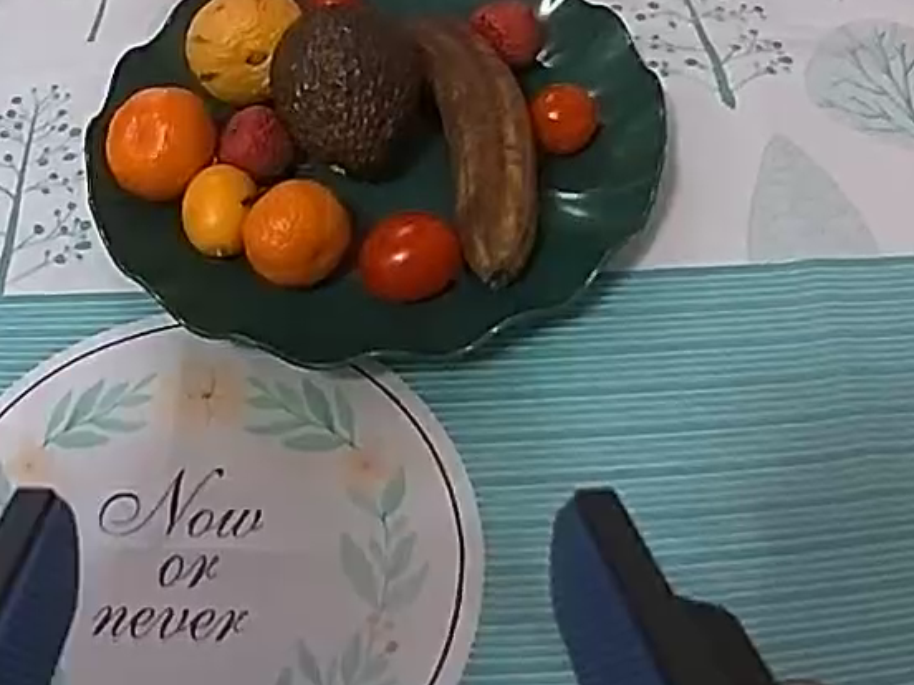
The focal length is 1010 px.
Suppose the fruit at (343,93) is centered in the frame; which way should the camera turn to center the round leaf wreath instead, left or right?
1) left
2) right
=> 1) left
If a push sent the fruit at (343,93) sliding toward the round leaf wreath, which direction would it head from the camera's viewpoint, right or left?
1) right
2) left
=> 2) left
Were the photo reflected across its horizontal midline, where would the green plate at (616,151) end up, right or left?
1) right
2) left
=> 1) right
